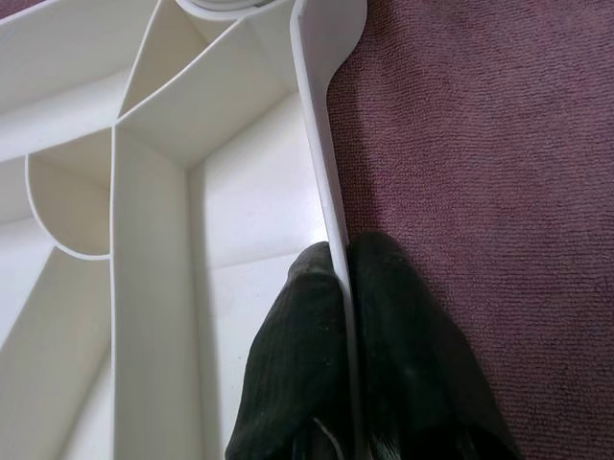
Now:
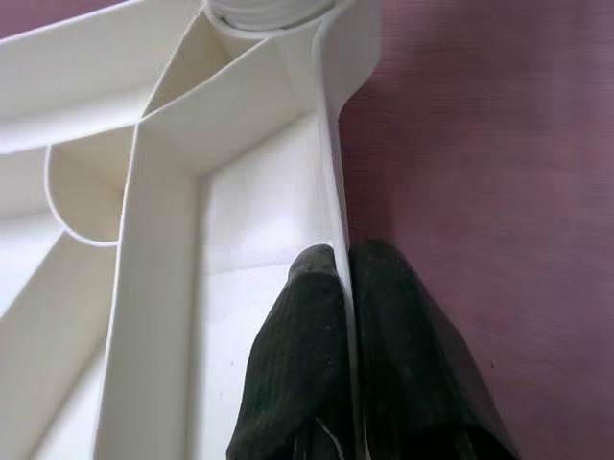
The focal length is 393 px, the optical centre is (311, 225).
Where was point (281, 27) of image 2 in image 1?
moved
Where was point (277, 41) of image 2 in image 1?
moved
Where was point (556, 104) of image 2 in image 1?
out of view
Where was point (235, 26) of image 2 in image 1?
moved
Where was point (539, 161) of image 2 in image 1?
out of view
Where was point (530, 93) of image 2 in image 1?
out of view
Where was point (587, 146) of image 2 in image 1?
out of view
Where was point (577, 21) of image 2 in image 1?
out of view
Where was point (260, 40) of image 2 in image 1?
moved
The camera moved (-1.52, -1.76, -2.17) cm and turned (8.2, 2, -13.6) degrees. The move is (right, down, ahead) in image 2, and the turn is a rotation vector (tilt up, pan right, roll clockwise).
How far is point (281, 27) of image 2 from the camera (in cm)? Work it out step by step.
In image 1: it moved, so can't triangulate
Depth by eye ≈ 11.6 cm
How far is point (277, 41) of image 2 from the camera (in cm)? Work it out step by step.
In image 1: it moved, so can't triangulate
Depth by eye ≈ 12.0 cm
